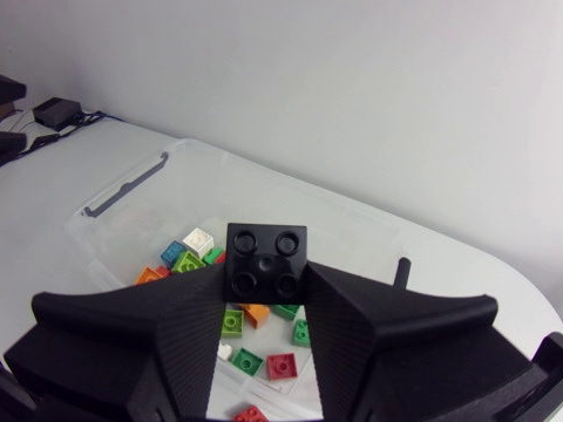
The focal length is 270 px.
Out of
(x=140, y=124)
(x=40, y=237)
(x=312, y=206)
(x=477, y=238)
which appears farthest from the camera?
(x=140, y=124)

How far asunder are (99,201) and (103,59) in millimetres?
636

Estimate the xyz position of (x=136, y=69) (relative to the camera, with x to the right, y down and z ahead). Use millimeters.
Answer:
(-370, -361, 541)

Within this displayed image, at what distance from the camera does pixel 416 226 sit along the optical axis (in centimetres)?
50.0

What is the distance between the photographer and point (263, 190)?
28.3cm

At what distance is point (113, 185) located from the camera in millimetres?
231

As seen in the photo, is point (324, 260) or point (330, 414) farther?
point (324, 260)

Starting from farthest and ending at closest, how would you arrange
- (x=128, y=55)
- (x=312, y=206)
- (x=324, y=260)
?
(x=128, y=55)
(x=324, y=260)
(x=312, y=206)

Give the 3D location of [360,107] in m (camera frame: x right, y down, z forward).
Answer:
(0.139, -0.178, 0.424)

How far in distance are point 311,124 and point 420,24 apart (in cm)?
27.7

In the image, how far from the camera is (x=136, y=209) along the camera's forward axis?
27.0cm

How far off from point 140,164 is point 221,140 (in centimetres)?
35.1

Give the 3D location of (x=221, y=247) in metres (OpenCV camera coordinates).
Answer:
(-0.085, 0.053, 0.367)

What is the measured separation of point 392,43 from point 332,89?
13.6 cm

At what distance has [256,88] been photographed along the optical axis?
47.6 centimetres

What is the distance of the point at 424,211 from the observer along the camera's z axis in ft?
1.65

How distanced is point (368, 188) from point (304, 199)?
30.3 cm

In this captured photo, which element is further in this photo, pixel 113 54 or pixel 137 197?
pixel 113 54

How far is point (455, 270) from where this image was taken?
1.406 ft

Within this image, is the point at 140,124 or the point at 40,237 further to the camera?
the point at 140,124

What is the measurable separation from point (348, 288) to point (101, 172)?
2.009ft

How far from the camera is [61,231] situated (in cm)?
37.0

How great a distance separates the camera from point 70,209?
41.1 centimetres
